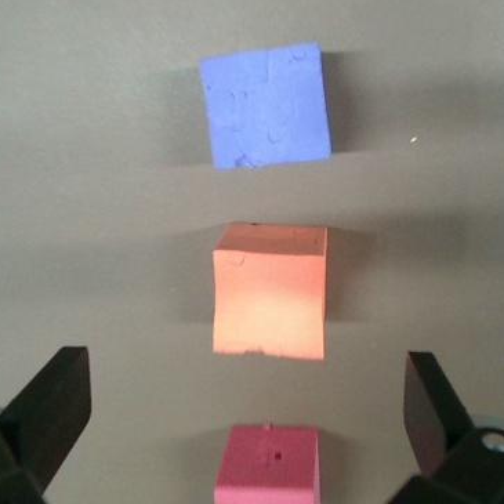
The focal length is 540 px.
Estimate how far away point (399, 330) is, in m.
0.346
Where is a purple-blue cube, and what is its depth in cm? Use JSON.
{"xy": [265, 105], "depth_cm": 26.9}
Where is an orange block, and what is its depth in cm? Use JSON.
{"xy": [271, 292], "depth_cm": 29.3}
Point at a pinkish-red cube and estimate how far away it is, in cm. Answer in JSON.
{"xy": [271, 464], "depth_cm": 33.1}
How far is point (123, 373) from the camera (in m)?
0.369
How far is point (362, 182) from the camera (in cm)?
33.1
